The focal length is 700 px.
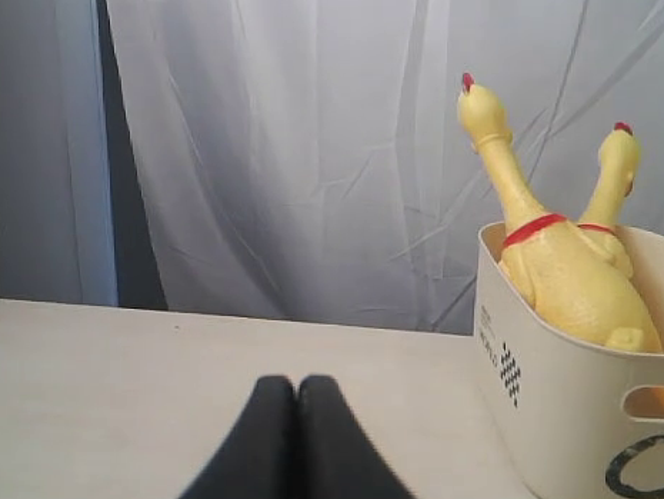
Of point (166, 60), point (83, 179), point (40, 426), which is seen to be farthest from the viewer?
point (83, 179)

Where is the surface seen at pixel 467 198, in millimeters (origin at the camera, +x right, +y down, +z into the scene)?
(163, -62, 858)

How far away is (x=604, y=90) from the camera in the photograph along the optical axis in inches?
31.43

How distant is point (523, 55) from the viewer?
0.789 metres

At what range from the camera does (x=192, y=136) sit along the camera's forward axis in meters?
0.934

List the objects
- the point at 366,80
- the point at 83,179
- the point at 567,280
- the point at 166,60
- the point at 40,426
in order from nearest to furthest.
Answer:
the point at 567,280
the point at 40,426
the point at 366,80
the point at 166,60
the point at 83,179

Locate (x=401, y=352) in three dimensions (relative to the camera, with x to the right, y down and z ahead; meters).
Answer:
(0.071, 0.105, 0.723)

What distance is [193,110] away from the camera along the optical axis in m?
0.908

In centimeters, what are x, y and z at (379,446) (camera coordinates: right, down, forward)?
(3.8, 16.0, 58.0)

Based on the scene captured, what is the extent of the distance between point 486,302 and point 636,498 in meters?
0.185

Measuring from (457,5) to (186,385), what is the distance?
0.492 meters

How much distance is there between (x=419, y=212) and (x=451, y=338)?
7.20 inches

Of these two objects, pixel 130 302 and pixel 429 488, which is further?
pixel 130 302

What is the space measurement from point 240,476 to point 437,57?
0.764 m

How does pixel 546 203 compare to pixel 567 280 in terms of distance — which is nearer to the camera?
pixel 567 280

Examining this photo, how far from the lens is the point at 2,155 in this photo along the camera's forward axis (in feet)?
3.583

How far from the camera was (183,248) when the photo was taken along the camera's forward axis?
1.023 metres

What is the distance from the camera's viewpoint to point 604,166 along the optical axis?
70.5cm

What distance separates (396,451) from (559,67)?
46.5 centimetres

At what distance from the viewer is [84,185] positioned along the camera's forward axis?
1091 millimetres

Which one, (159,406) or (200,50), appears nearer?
(159,406)

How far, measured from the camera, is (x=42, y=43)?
99.0cm

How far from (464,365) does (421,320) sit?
225 millimetres
